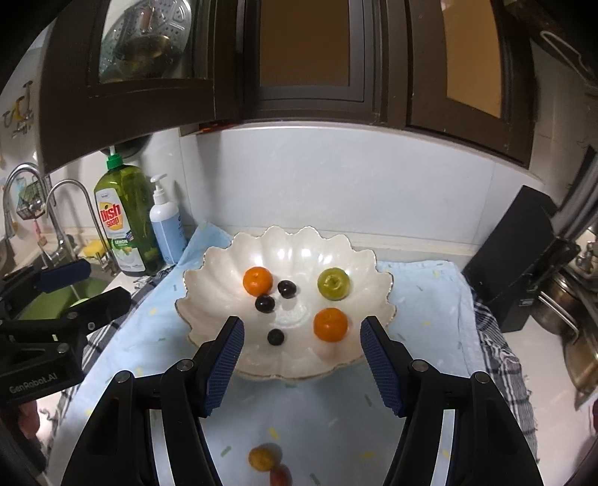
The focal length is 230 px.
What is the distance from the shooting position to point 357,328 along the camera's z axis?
0.277 metres

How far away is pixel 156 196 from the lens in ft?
1.133

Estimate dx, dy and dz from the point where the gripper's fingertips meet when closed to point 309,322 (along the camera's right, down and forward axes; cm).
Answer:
(0.9, 5.5, 18.1)

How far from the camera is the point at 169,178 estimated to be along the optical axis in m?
0.384

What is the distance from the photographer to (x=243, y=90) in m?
0.387

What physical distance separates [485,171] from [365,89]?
29.3cm

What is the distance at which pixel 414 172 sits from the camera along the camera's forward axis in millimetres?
337

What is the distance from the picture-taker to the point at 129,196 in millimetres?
310

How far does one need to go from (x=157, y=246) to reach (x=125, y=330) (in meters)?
0.185

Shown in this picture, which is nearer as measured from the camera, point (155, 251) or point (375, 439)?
point (375, 439)

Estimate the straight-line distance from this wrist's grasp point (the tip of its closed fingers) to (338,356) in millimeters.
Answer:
137

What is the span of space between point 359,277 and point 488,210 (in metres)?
0.315

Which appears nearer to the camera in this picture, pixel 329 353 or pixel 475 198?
pixel 329 353

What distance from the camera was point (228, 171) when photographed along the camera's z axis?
1.220 feet

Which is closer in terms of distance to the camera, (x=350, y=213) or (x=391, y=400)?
(x=391, y=400)

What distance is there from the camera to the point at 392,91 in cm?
31.3

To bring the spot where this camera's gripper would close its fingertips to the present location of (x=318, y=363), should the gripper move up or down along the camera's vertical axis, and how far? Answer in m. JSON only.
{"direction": "down", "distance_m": 0.083}

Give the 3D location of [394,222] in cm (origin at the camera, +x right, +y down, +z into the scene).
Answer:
(16.9, -6.3, 39.6)

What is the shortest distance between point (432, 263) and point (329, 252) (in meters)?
0.196

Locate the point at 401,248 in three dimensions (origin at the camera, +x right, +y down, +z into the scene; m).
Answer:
(0.188, -0.017, 0.408)

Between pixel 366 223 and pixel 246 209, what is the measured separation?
221mm

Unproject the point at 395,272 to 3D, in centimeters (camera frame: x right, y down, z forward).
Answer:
(16.9, 2.8, 39.5)

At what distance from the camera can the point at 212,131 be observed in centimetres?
33.4

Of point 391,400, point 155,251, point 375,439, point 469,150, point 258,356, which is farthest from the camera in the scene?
point 155,251

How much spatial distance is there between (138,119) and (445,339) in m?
0.494

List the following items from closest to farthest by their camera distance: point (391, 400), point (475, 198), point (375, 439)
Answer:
1. point (391, 400)
2. point (375, 439)
3. point (475, 198)

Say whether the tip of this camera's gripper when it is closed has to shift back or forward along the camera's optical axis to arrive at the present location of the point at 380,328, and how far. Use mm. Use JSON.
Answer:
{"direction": "back", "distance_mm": 30}
